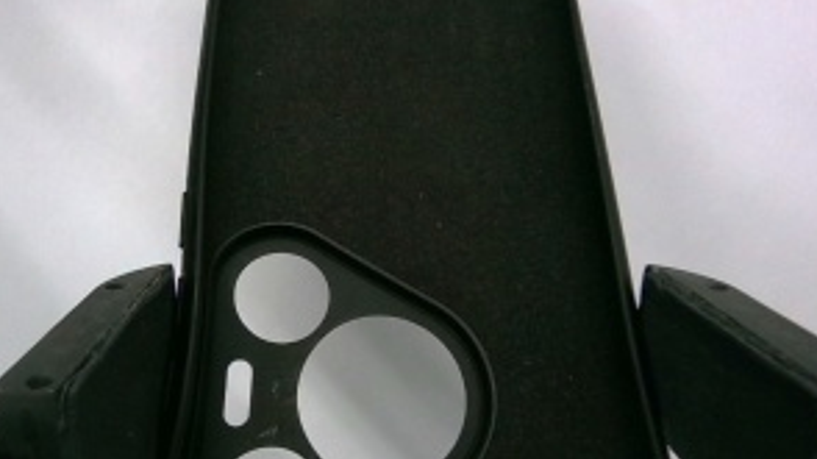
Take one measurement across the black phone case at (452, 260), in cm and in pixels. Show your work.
Actual size ≈ 6.7 cm
Endpoints: (184, 260), (623, 260)
Size in the image = 623 - 184 = 439 px
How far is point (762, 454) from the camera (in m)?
0.068
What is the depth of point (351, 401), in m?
0.176
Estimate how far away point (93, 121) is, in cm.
20.5
